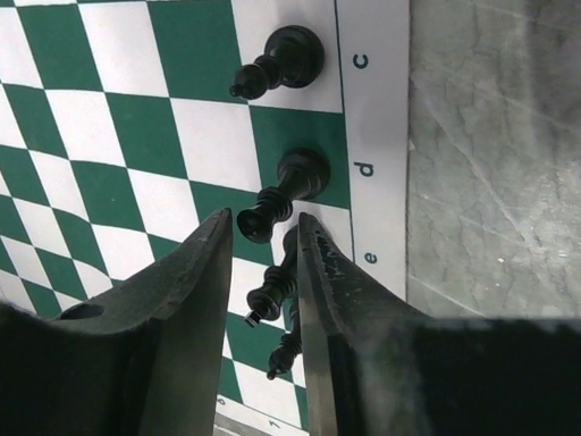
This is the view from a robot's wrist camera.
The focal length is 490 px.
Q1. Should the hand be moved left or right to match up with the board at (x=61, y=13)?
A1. Left

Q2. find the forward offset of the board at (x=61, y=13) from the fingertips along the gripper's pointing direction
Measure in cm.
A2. Around 9.3 cm

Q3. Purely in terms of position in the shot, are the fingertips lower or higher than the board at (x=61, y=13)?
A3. Lower

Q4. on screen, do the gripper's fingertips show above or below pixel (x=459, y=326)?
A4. Above

